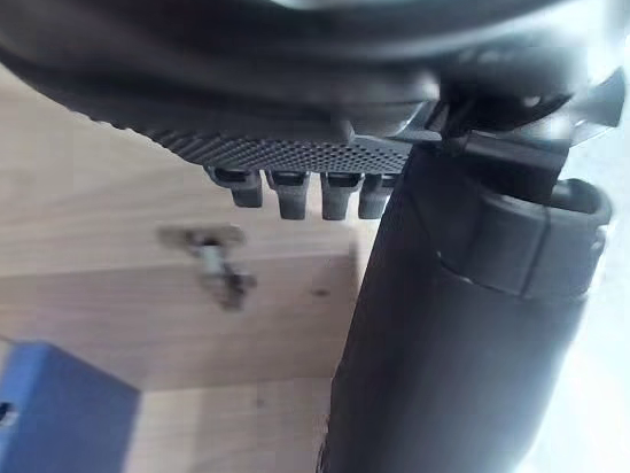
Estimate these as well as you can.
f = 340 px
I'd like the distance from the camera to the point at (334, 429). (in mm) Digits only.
68
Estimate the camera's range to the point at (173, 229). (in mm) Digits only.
254
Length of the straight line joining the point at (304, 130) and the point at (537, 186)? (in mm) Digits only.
36
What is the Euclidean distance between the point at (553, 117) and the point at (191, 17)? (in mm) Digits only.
48
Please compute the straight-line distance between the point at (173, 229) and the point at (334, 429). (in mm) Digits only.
217
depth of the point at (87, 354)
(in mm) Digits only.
419
